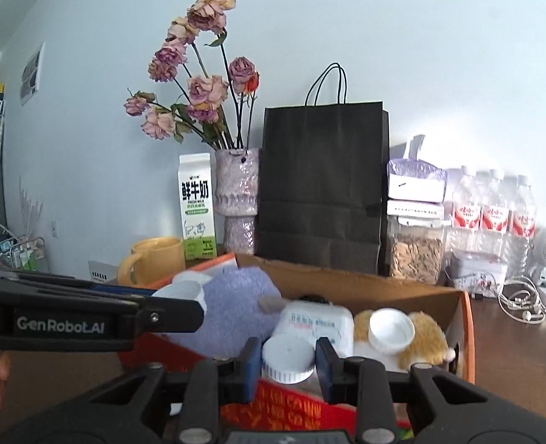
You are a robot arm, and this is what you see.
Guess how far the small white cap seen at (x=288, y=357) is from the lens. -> ~0.126 metres
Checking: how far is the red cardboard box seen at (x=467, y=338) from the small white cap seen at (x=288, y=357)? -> ~0.176 metres
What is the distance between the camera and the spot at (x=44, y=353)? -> ~0.295 metres
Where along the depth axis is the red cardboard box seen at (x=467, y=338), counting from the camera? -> ~0.206 metres
